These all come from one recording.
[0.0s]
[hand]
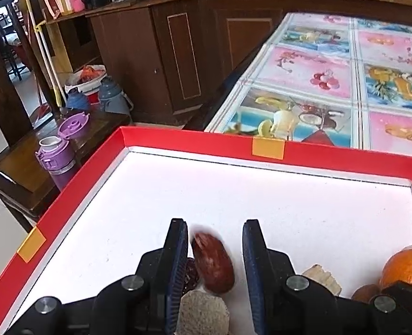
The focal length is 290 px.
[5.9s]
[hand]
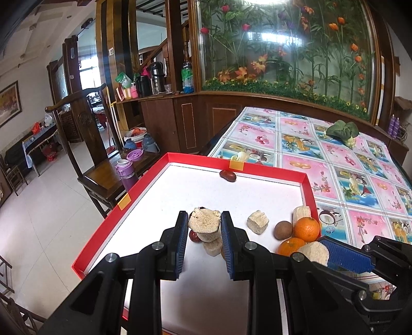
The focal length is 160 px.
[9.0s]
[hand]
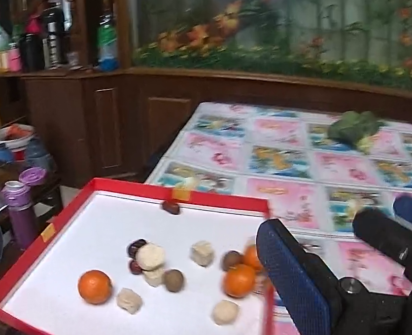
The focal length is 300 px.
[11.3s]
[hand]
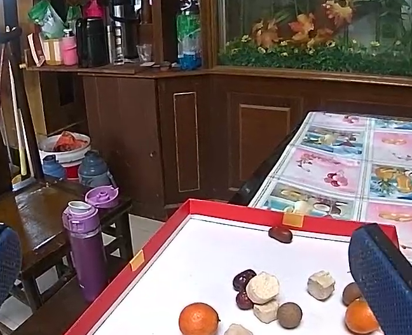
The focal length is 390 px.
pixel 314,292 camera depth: 14.0 inches
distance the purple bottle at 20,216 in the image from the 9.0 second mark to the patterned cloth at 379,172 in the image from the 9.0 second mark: 30.7 inches
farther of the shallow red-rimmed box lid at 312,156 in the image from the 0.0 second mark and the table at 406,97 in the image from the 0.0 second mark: the table
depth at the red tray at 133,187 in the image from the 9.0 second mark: 17.2 inches
